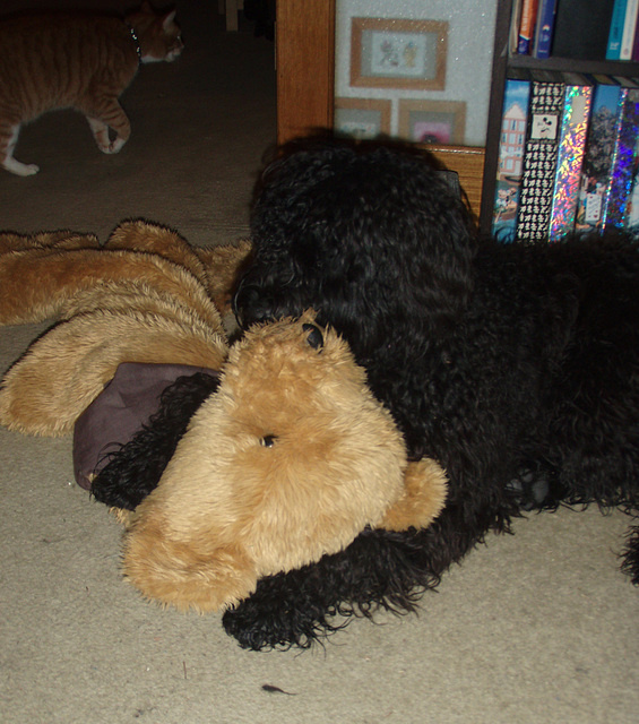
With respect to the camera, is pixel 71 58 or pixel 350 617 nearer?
pixel 350 617

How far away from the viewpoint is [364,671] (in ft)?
3.98

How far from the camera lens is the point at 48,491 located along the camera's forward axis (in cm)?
158

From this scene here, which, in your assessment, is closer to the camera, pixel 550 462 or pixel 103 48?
pixel 550 462

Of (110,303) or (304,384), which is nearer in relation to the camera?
(304,384)

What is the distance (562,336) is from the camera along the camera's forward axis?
1.43m

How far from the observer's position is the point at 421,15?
2.17 meters

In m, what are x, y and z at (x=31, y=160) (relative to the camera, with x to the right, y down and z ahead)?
(-1.38, -0.97, 3.42)

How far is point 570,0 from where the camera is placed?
6.66ft

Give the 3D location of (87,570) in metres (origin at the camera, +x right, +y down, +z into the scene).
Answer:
(-0.45, 0.41, 1.39)

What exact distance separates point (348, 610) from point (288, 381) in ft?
1.60

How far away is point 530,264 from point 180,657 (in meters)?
1.02

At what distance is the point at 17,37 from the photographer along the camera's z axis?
3.20 metres

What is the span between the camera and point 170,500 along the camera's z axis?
3.73 feet

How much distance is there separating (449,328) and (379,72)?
1280mm

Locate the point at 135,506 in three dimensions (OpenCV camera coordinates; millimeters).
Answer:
(-359, 281, 1391)

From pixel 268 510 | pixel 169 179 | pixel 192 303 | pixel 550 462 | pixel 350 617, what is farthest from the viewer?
pixel 169 179

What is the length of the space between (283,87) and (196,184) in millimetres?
1007

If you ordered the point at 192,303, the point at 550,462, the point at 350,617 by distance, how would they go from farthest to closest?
the point at 192,303 → the point at 550,462 → the point at 350,617

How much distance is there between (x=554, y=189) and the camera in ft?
7.39

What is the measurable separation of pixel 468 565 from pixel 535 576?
0.13 meters

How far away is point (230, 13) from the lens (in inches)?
230

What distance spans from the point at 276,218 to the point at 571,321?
0.62 metres
